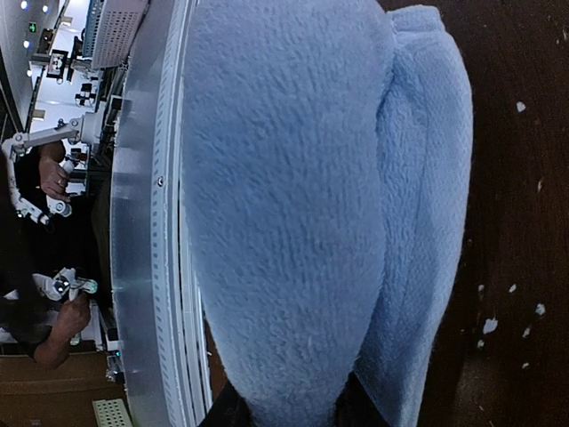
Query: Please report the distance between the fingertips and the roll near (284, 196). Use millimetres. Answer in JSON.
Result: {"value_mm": 66}
